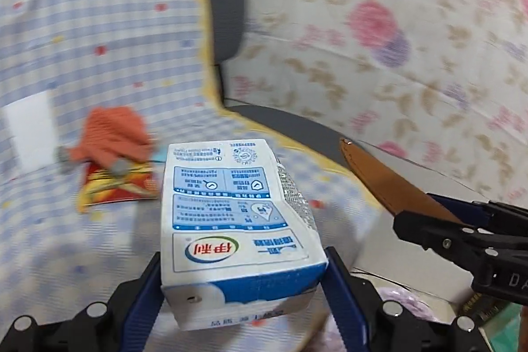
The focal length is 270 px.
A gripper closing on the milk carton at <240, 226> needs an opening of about 7 centimeters.
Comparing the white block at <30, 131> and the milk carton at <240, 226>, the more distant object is the white block.
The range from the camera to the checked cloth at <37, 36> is 25 centimeters.
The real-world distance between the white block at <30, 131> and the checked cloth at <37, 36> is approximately 14 centimeters.
